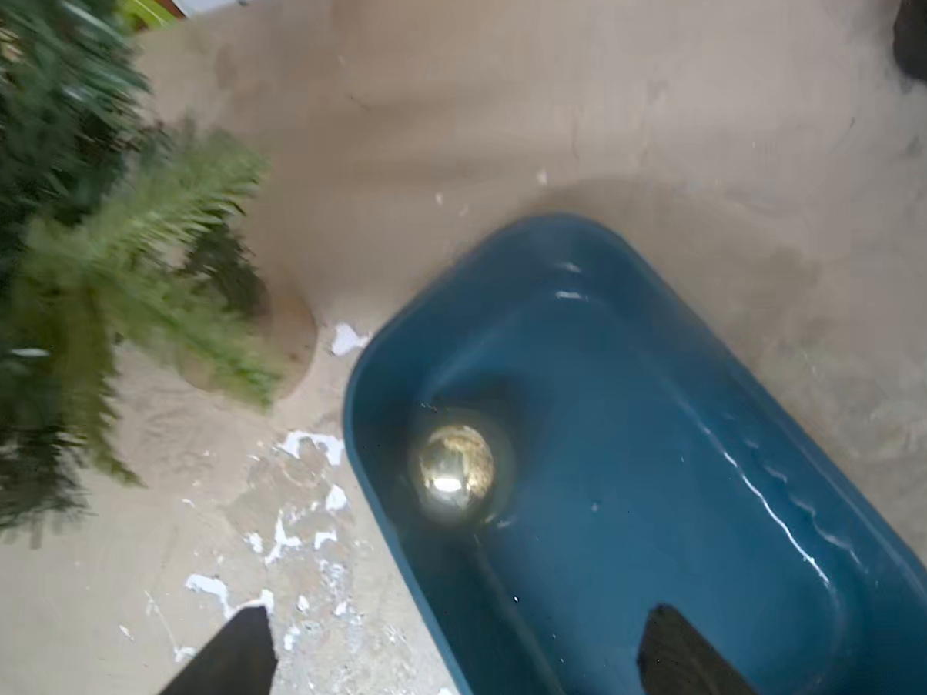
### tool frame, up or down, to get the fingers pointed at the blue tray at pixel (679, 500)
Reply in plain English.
For pointing at the blue tray at pixel (679, 500), the required vertical shift in the end effector's frame is down.

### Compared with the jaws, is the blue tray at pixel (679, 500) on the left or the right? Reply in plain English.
The lateral correction needed for the blue tray is to the right.

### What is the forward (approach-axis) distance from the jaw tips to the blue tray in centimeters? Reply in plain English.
The along-axis distance from the fingertips to the blue tray works out to 13.7 cm.

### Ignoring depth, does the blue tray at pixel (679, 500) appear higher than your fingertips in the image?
Yes.

